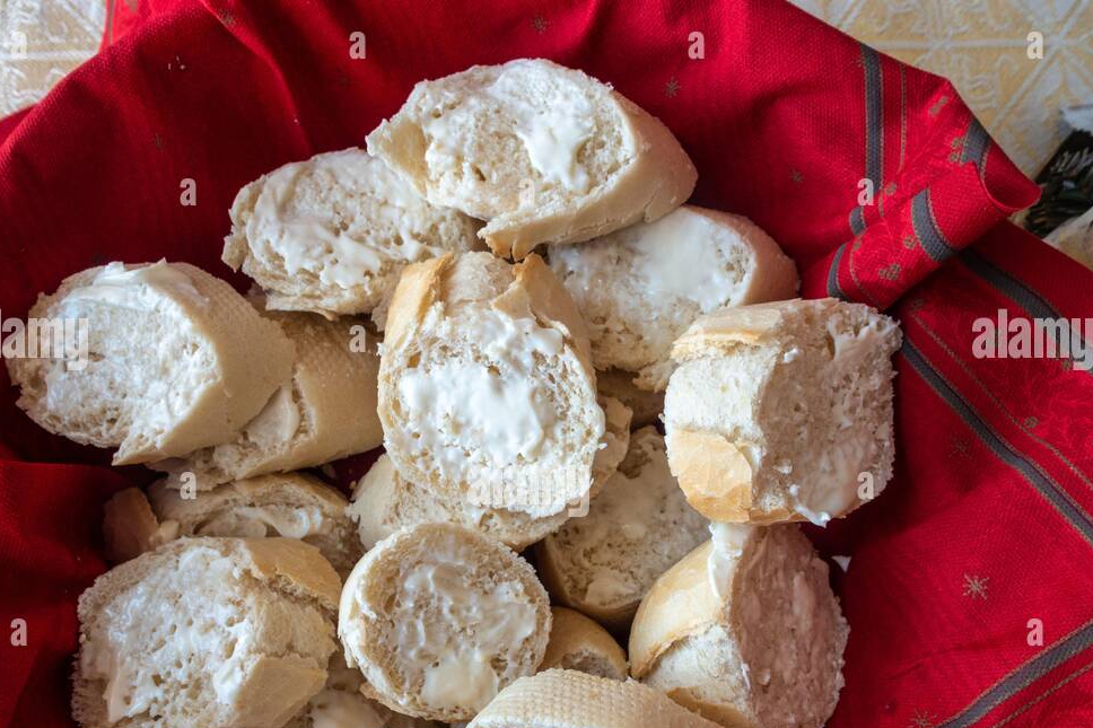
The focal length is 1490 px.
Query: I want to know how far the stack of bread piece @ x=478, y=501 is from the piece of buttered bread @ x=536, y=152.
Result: Straight line: 8.8 cm.
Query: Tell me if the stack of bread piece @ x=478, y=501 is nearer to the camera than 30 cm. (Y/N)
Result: N
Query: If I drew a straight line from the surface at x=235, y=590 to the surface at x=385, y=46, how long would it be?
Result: Just about 14.3 cm.
